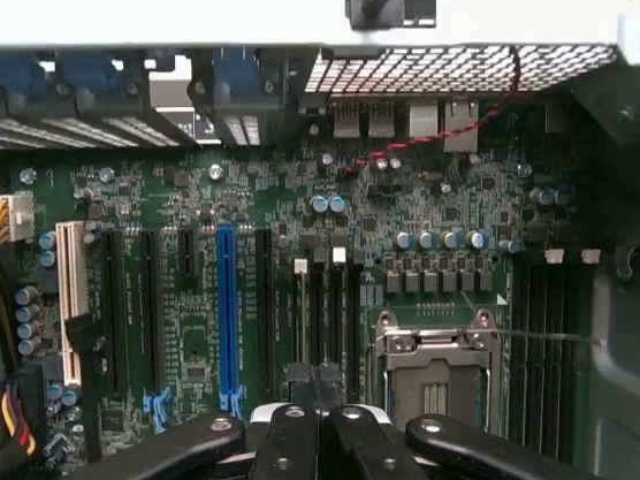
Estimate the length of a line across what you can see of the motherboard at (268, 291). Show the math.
True size ≈ 27.3 cm
Edge pixels: (17, 313), (511, 270)
Apparent size = √((511 − 17)² + (313 − 270)²) = 496 px
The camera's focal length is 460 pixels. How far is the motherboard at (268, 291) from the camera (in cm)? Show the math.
Depth = focal length × true size / apparent size = 460 × 27.3 / 496 = 25.3 cm
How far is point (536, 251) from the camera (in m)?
0.240
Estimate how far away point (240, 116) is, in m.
0.153
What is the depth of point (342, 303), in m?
0.252
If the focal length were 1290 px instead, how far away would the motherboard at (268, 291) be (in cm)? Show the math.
Depth = focal length × true size / apparent size = 1290 × 27.3 / 496 = 71.0 cm
